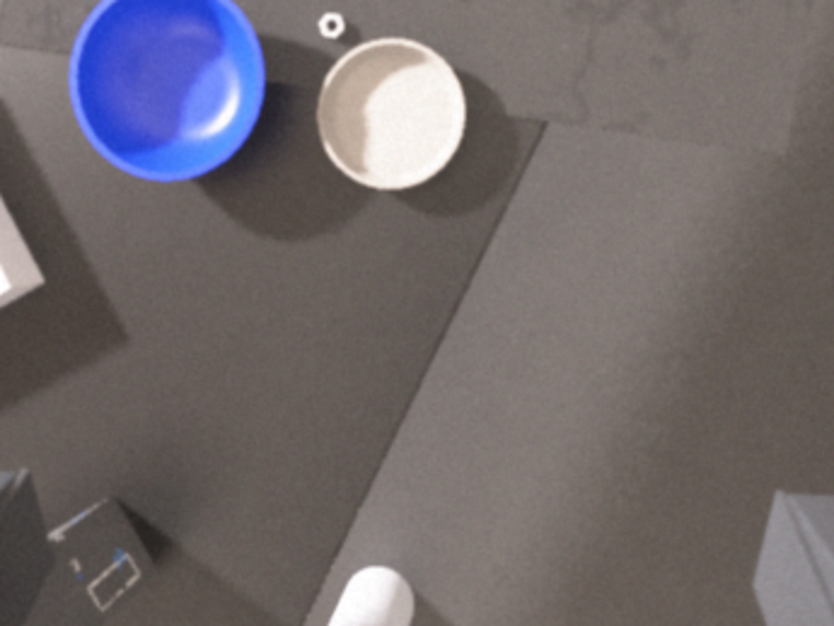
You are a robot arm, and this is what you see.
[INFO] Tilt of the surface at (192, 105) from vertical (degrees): 90
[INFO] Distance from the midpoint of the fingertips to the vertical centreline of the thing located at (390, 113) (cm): 9
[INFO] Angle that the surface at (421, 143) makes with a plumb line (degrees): 90
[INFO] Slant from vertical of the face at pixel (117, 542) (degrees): 0
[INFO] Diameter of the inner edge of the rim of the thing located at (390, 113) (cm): 6
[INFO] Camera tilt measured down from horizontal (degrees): 80
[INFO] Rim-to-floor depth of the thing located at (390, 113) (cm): 1
